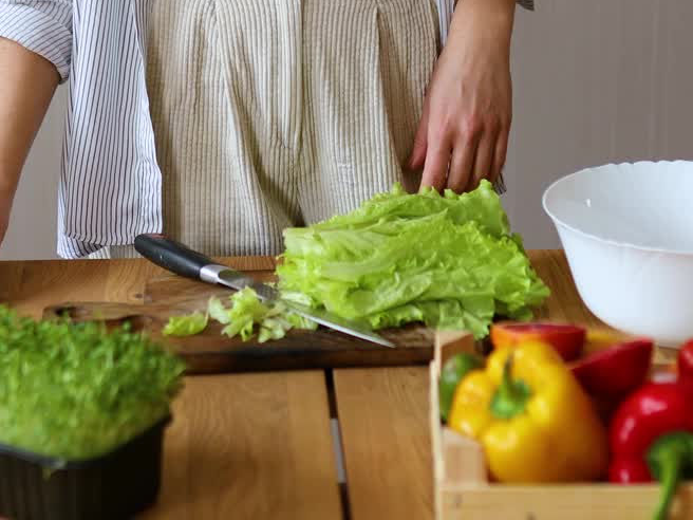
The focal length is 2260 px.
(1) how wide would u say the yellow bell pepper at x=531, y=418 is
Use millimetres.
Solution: 93 millimetres wide.
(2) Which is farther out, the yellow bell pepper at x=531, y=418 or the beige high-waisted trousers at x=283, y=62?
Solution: The beige high-waisted trousers, I'd say.
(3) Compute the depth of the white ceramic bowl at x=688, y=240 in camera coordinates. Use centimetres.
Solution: 207.2 centimetres.
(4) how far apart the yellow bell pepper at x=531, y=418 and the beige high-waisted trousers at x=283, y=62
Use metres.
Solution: Around 0.729 metres, point to point.
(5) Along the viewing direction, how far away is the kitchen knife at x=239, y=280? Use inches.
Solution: That's 81.9 inches.
